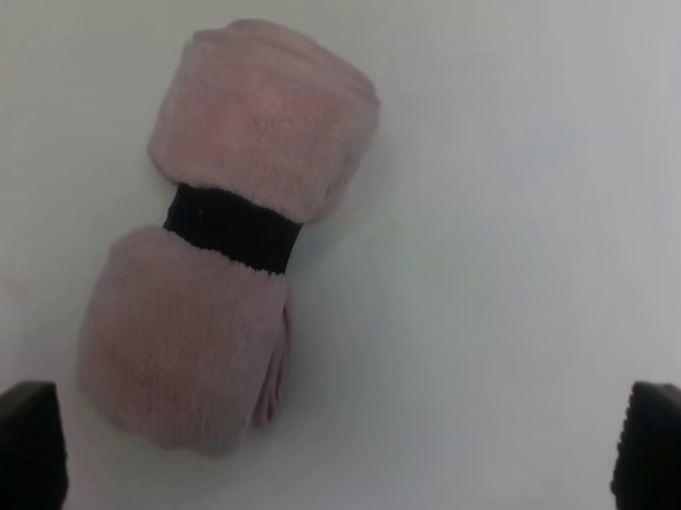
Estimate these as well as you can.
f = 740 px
Operator: hey which is further back, the point at (x=90, y=110) or the point at (x=647, y=320)
Robot: The point at (x=90, y=110).
Operator: the point at (x=3, y=261) vs the towel seen at (x=233, y=236), which is further away
Robot: The point at (x=3, y=261).
Operator: Need depth of the point at (x=88, y=140) from the camera.
Robot: 389 mm.
Operator: How far into the scene is the point at (x=471, y=243), counting from the camera?
Robot: 340 mm.
